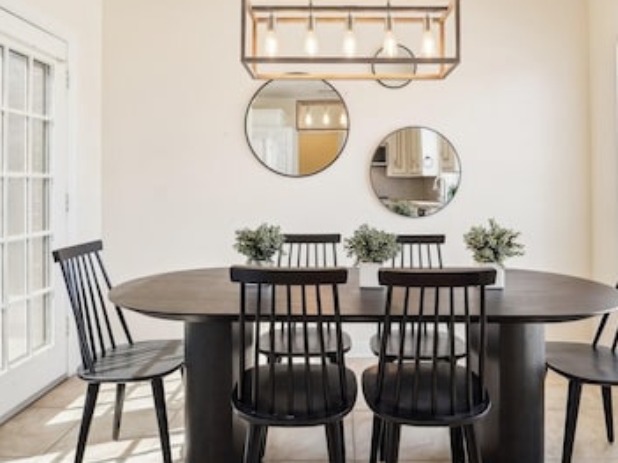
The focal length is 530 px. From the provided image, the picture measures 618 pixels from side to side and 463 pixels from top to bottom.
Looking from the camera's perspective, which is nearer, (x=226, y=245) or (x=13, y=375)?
(x=13, y=375)

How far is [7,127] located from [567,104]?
11.5ft

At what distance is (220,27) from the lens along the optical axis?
3.61m

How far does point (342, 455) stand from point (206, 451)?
54 cm

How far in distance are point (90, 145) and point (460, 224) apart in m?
2.59

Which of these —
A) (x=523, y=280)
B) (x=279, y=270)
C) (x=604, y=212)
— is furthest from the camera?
(x=604, y=212)

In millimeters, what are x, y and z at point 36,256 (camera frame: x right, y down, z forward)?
(-1543, 127, 3105)

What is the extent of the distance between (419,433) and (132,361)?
1400 mm

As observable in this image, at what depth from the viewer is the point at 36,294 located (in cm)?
310

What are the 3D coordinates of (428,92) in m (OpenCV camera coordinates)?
(0.85, -0.99, 3.59)

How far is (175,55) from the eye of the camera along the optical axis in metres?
3.66

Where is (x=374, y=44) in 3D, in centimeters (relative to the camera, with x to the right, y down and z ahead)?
(46, -132, 359)

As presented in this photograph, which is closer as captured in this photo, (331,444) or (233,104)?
(331,444)

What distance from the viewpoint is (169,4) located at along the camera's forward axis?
3.63 m

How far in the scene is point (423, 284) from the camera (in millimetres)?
1677

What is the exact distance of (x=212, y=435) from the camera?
2162 millimetres

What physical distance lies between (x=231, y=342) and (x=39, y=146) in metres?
1.85

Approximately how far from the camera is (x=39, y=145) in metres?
3.12

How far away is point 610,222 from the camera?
3.40m

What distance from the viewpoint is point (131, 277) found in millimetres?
3812

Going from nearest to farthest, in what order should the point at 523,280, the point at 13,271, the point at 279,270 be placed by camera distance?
the point at 279,270 < the point at 523,280 < the point at 13,271

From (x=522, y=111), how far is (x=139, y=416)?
10.1ft

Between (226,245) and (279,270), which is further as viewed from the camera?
(226,245)
